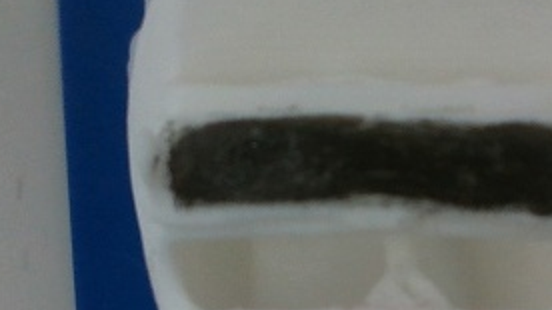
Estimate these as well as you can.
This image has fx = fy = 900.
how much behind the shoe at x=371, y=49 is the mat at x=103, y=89 77 mm.
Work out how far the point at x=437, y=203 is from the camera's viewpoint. 84 mm.
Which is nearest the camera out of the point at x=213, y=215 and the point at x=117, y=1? The point at x=213, y=215.
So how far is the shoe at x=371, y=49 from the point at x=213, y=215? 23 mm.
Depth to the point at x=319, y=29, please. 92 mm.
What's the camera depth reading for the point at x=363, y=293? 87 mm.
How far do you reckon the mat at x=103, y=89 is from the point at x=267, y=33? 82 mm.
